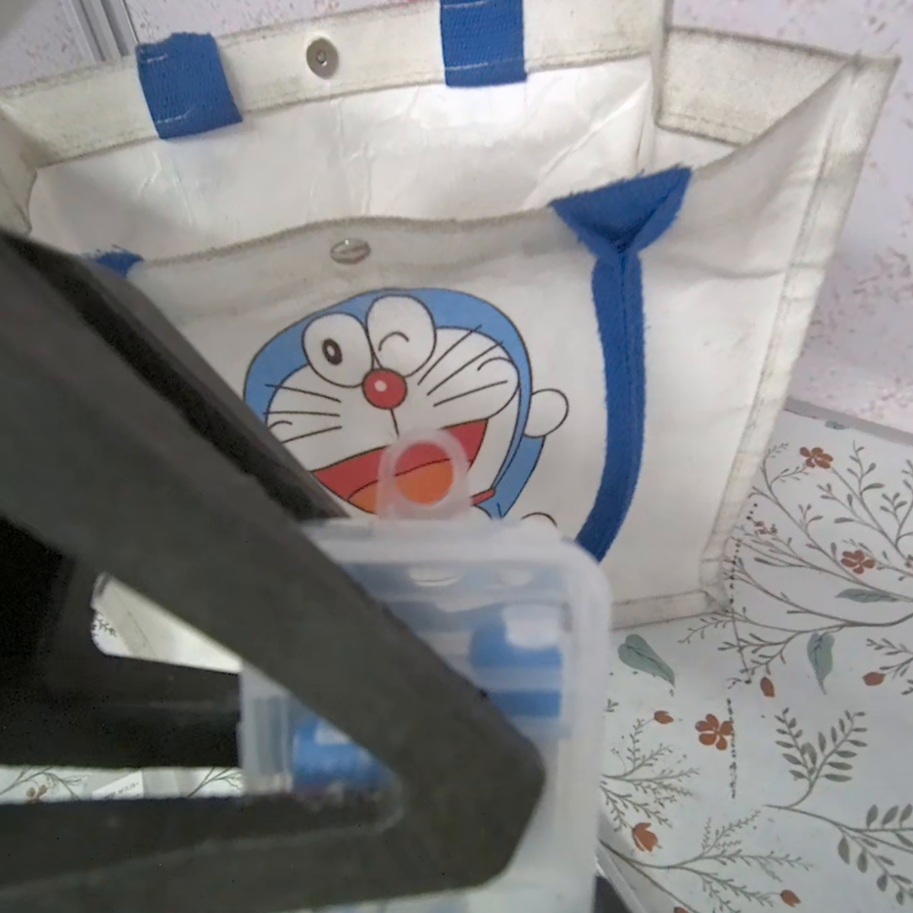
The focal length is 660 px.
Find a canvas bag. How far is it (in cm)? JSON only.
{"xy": [577, 254], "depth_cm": 20.9}
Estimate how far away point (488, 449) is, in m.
0.278
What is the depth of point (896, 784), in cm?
29.3
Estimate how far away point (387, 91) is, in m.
0.328
